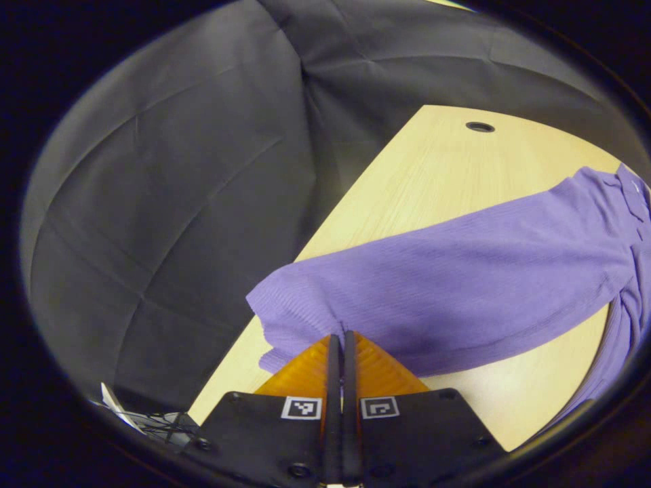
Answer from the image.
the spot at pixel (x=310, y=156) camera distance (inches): 30.4
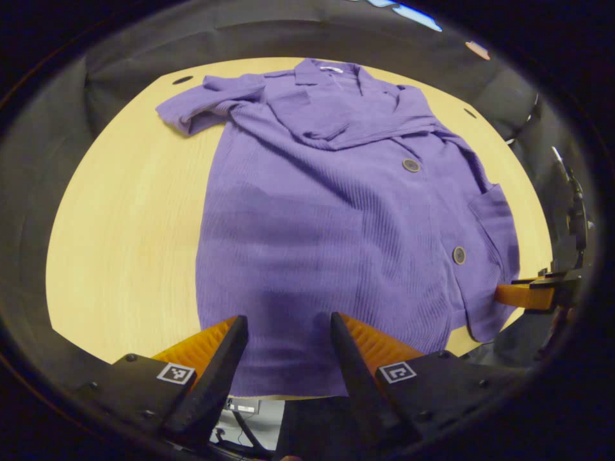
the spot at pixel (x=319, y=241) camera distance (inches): 6.9
